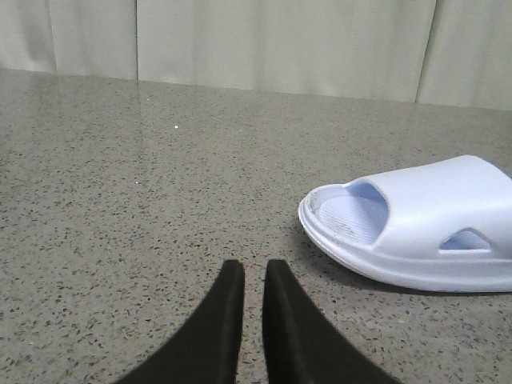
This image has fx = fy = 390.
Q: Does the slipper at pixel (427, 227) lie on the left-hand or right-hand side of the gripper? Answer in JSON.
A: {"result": "right"}
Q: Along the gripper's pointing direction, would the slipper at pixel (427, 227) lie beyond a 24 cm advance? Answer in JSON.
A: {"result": false}
